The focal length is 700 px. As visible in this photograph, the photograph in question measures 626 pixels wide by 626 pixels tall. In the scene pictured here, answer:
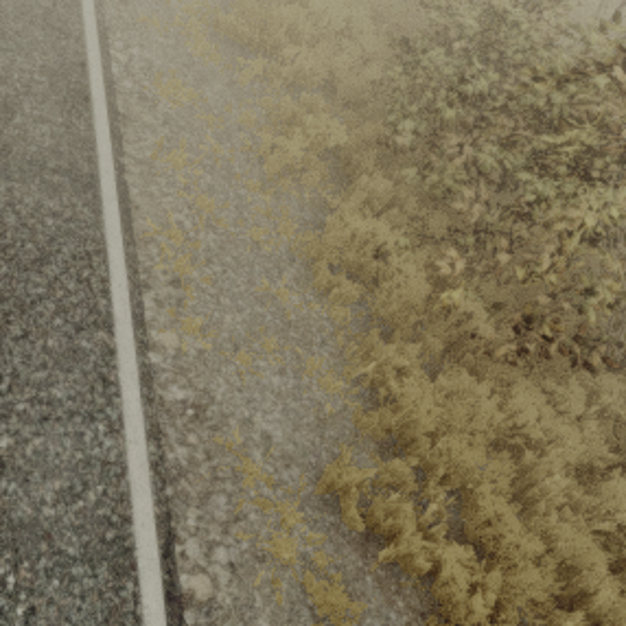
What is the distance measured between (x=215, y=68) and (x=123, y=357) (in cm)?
477

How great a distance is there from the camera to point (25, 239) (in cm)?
596

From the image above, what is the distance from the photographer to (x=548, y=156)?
22.9 feet

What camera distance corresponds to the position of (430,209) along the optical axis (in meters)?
9.22

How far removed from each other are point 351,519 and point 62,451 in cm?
244

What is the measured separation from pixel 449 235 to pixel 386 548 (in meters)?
4.20

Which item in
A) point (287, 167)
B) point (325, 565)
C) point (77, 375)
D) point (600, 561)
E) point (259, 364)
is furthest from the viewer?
point (287, 167)

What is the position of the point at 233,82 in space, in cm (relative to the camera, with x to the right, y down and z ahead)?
(-107, -310, 897)

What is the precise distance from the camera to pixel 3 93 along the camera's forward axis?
6.71m

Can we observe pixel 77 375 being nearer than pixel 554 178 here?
Yes

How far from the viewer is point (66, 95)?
7.17m

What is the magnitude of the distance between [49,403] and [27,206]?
6.40 ft

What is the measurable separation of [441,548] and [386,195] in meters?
3.95

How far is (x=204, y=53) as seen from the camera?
8.92m

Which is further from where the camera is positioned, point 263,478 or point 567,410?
point 567,410

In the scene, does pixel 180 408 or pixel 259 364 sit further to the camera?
pixel 259 364

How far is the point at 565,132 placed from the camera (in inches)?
267

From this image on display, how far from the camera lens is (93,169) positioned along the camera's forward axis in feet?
22.4

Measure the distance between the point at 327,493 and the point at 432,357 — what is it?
2.21 m

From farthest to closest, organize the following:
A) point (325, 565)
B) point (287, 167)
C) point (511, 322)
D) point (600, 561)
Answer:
point (287, 167) > point (511, 322) > point (600, 561) > point (325, 565)

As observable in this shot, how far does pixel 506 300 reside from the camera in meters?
8.98

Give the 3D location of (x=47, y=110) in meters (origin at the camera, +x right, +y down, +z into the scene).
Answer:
(-2.83, -2.15, 6.90)

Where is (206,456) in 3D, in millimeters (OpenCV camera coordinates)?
(-912, 1141, 6001)
